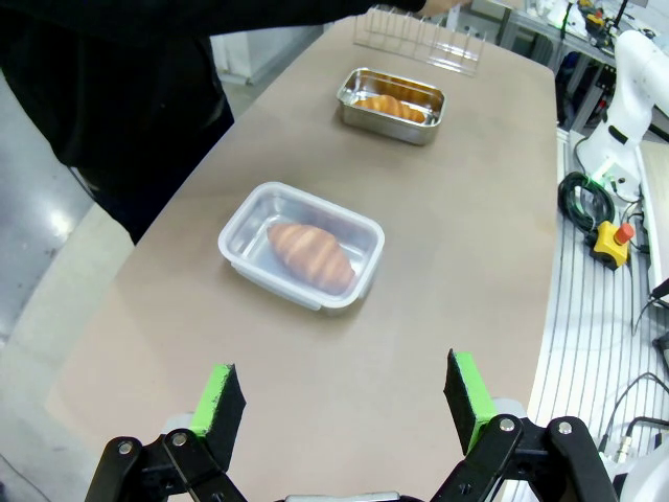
Planning a pinch grasp on the croissant at (312,253): how wide is it? In mm, please. Reply in plain English.
It's about 71 millimetres across.
depth from camera for the container at (275,203)
In mm, please. Reply in plain English.
Roughly 536 millimetres from the viewpoint.
What's the camera's distance to the croissant at (312,253)? In mm, please. Reply in plain English.
Approximately 471 millimetres.
